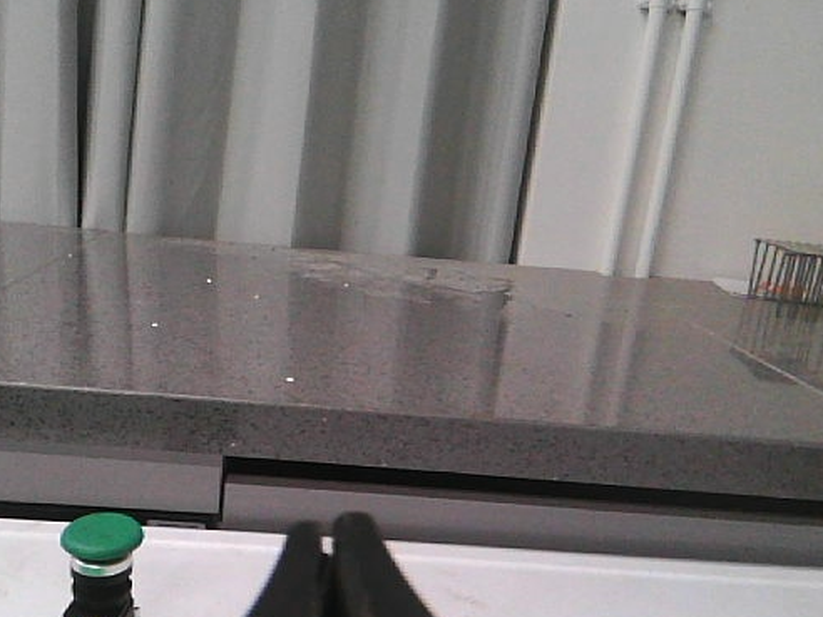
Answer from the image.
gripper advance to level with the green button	24 cm.
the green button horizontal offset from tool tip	Left: 11 cm.
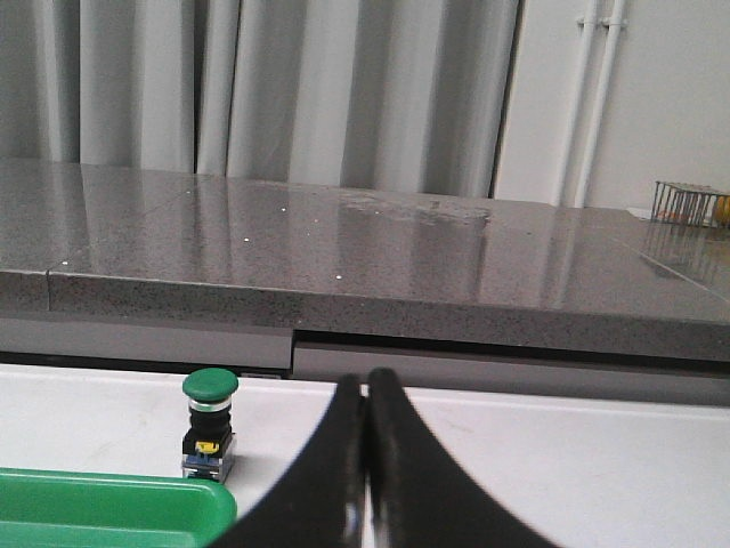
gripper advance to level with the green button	24 cm.
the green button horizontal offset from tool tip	Left: 11 cm.
